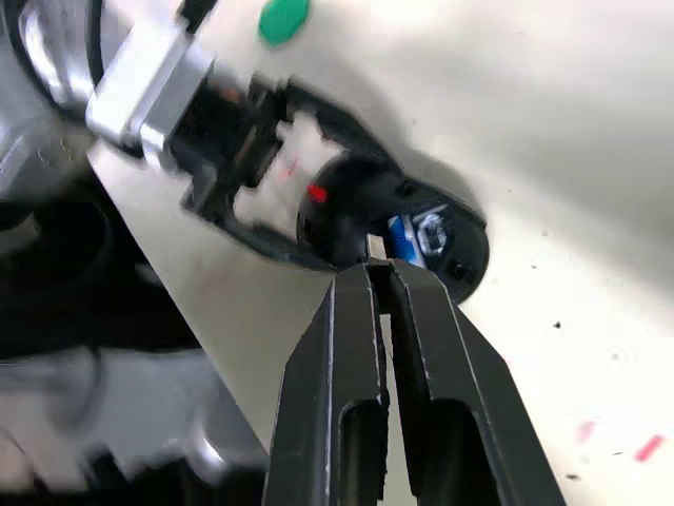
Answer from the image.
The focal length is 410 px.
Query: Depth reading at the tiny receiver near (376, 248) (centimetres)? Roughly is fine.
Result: From the viewpoint of this photo, the tiny receiver near (376, 248) is 19 centimeters away.
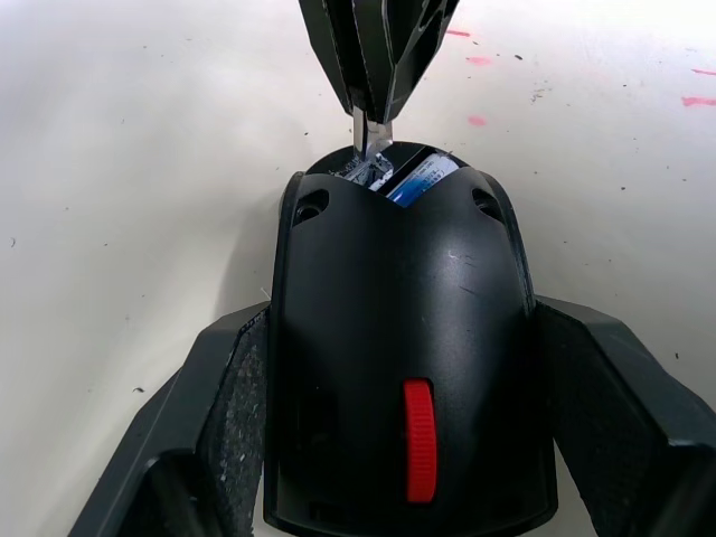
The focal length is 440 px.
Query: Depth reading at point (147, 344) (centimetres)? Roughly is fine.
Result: From the viewpoint of this photo, point (147, 344) is 11 centimeters away.
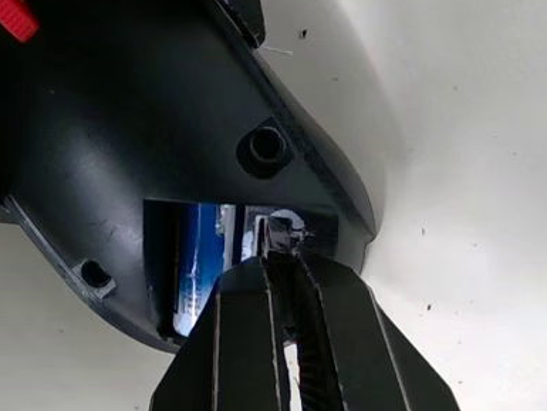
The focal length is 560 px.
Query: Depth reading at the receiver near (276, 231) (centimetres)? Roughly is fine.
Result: From the viewpoint of this photo, the receiver near (276, 231) is 11 centimeters away.
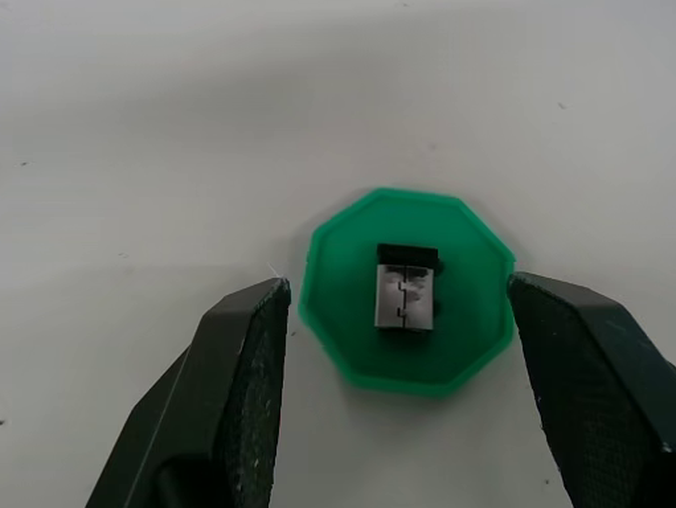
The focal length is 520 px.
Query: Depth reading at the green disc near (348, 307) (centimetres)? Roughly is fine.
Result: From the viewpoint of this photo, the green disc near (348, 307) is 11 centimeters away.
